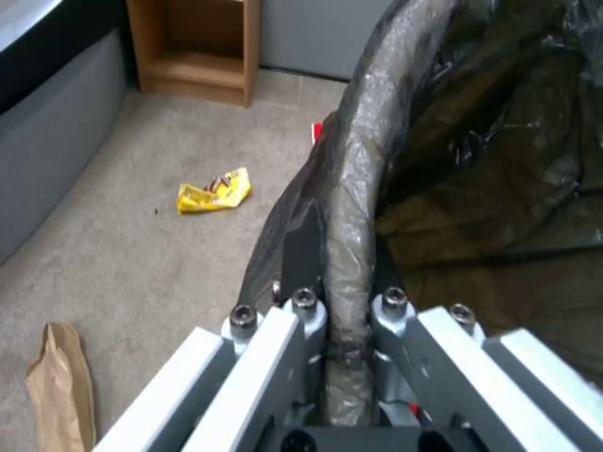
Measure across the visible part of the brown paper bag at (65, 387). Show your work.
True size ≈ 9.7 cm
Edge pixels: (28, 393), (92, 383)
Apparent size = √((92 - 28)² + (393 - 383)²) = 65 px
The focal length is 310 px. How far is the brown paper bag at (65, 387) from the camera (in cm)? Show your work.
Depth = focal length · true size / apparent size = 310 · 9.7 / 65 = 46.3 cm
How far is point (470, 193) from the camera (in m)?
0.234
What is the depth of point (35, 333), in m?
0.532
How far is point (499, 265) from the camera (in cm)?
23.6
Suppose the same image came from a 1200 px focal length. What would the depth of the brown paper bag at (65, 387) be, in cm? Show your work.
Depth = focal length · true size / apparent size = 1200 · 9.7 / 65 = 179.1 cm
